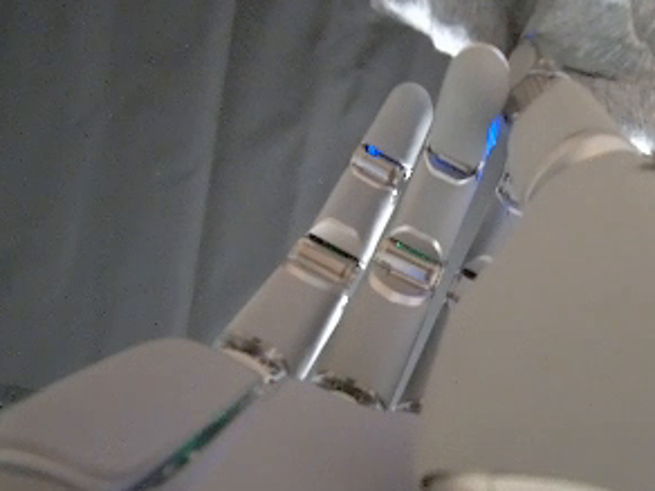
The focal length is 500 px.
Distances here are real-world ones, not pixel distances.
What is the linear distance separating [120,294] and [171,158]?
0.672ft

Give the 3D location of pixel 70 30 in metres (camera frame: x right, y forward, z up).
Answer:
(-0.275, 0.698, 0.224)

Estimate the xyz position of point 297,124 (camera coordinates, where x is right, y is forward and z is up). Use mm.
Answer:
(-29, 704, 145)

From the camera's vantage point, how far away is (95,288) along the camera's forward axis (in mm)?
810

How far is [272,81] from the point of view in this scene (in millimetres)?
690

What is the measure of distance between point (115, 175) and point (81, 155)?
4.1 centimetres

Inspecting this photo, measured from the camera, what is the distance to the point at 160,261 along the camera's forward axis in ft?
2.585

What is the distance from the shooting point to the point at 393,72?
26.28 inches

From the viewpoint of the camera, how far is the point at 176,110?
71.6 centimetres

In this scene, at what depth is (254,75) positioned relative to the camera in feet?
2.264

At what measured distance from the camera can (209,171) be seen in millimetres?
738

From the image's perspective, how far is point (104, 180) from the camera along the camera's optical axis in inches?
29.73

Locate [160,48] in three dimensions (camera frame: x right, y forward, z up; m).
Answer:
(-0.183, 0.694, 0.214)

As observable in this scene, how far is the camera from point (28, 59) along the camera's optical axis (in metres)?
0.713

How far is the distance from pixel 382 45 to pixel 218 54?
19.9 cm
